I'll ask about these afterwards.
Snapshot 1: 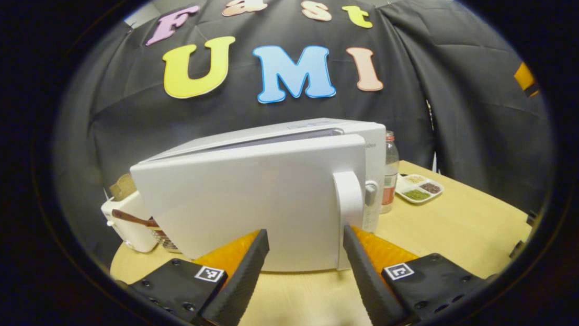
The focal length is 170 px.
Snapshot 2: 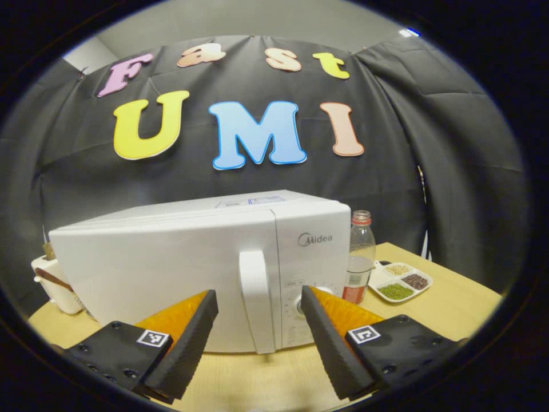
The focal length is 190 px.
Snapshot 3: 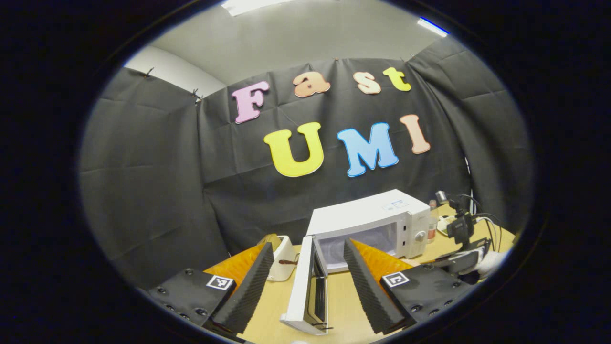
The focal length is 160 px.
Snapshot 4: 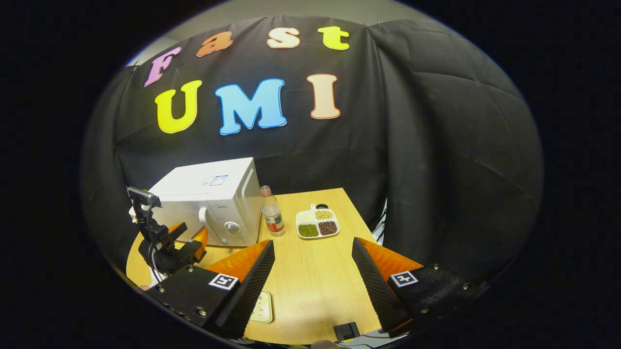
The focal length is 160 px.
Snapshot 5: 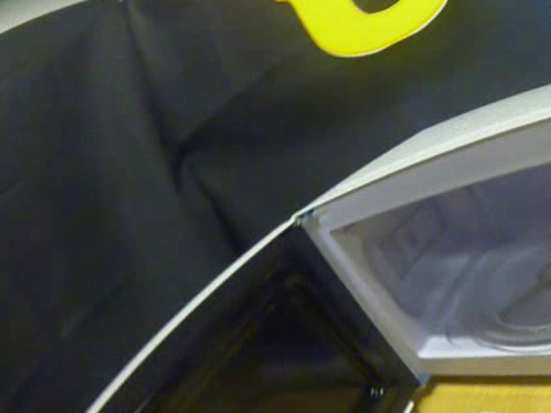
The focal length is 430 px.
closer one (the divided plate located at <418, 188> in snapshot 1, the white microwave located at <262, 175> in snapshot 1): the white microwave
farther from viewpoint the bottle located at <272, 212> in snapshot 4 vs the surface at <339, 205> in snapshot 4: the surface at <339, 205> in snapshot 4
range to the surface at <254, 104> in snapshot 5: 88.0 cm
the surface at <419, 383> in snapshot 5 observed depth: 35.7 cm
